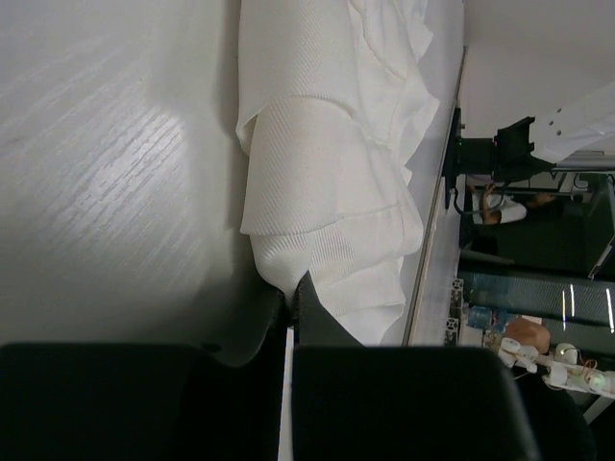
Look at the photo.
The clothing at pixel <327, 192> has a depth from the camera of 13.2 centimetres.
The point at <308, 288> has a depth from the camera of 12.1 centimetres.
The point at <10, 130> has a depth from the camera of 6.3 centimetres.
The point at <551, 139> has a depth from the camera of 52.5 centimetres.
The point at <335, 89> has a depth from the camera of 12.9 centimetres.
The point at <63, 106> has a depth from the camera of 7.1 centimetres.
